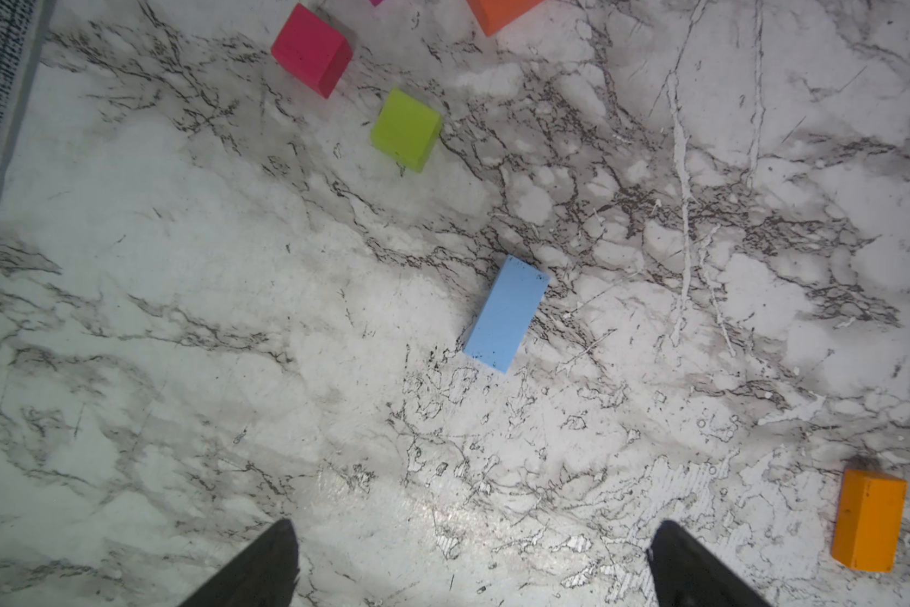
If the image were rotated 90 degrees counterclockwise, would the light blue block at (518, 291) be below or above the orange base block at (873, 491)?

below

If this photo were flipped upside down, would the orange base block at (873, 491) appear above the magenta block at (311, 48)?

yes

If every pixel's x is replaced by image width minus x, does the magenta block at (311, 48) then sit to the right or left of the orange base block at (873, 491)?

right

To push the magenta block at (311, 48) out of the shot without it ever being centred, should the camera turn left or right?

right

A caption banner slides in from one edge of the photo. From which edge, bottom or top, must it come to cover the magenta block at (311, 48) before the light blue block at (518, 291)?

top

